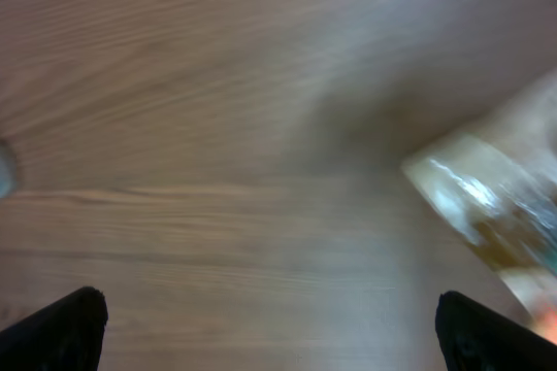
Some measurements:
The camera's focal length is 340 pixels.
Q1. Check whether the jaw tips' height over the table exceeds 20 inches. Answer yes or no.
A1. no

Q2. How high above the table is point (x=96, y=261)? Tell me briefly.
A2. Relative to the table, the height of point (x=96, y=261) is 0 inches.

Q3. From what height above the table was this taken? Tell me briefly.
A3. The lens's height over the table is 10 inches.

